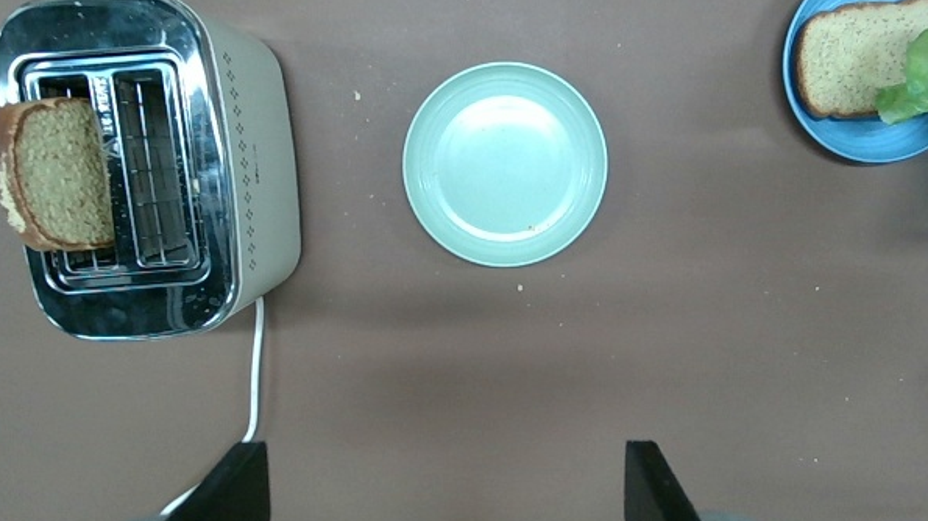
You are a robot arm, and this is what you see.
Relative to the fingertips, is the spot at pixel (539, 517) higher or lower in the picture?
lower
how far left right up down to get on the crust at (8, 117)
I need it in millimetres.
left by 294 / up by 111
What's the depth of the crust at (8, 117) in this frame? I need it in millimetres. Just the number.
381
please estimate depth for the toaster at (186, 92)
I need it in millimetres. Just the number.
419
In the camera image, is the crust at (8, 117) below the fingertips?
no
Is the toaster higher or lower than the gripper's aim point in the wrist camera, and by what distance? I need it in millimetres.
up by 132
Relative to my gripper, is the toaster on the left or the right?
left
